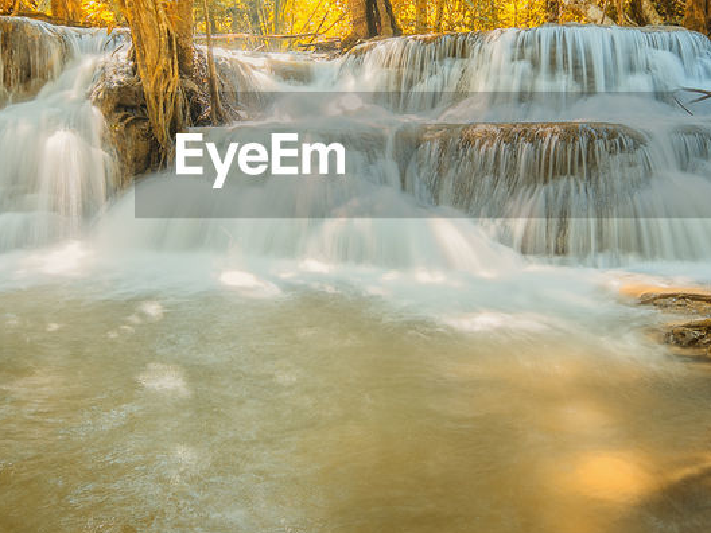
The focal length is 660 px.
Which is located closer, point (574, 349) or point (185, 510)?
point (185, 510)

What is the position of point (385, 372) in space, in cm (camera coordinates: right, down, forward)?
(20, 59, 412)

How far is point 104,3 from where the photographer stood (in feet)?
50.0

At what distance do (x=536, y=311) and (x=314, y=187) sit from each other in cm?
380

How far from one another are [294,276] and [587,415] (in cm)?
382

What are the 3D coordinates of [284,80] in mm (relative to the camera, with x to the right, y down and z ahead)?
(-1397, -3853, 13104)

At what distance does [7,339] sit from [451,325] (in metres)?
3.09

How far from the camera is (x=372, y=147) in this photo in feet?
28.1

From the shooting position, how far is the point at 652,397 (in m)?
3.54

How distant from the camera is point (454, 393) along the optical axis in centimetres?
375

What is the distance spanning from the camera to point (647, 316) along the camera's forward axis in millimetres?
4944

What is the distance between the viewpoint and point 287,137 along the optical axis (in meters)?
8.89

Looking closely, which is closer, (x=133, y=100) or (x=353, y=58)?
(x=133, y=100)

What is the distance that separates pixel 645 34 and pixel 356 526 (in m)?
10.6

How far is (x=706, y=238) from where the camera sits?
22.6 ft

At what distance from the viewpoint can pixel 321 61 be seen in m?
13.8

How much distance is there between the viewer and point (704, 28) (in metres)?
11.3

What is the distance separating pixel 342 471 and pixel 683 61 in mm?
10225

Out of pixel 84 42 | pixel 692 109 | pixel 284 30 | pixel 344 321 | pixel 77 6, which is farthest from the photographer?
pixel 284 30

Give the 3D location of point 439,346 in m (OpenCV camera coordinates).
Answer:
(0.58, 0.49, 4.56)

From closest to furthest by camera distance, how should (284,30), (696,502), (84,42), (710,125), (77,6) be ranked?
(696,502)
(710,125)
(84,42)
(77,6)
(284,30)

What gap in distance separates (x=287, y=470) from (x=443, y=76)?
10105 mm

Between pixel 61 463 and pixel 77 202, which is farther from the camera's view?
pixel 77 202
